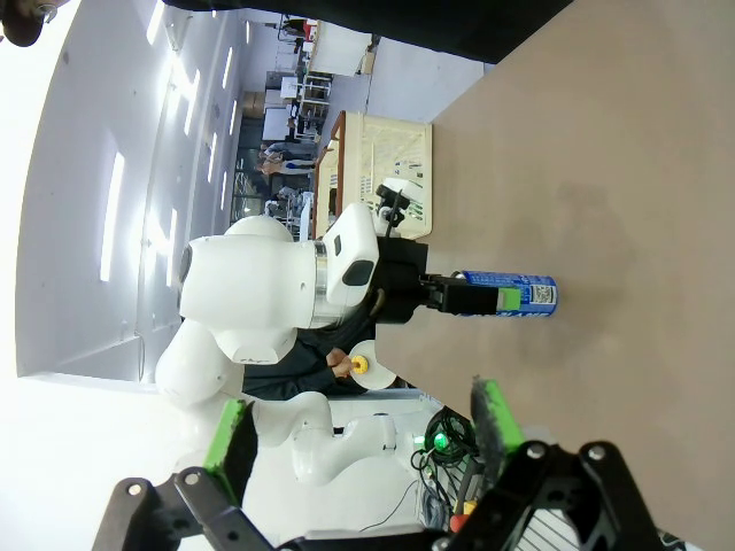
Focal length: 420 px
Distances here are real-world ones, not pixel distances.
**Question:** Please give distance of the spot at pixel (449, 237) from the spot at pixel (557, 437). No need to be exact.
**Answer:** 0.44 m

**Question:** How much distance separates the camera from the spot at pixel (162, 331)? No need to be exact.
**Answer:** 3.86 m

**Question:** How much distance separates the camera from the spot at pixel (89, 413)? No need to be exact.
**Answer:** 1.16 m

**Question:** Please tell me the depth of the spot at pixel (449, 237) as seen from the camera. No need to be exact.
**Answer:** 0.78 m

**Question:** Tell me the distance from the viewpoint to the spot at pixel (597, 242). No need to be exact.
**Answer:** 0.41 m

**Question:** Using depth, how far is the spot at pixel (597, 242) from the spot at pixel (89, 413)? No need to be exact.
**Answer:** 1.52 m

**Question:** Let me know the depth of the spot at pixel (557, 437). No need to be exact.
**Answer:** 0.45 m

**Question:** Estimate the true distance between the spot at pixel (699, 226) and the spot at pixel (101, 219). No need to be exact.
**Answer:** 3.32 m

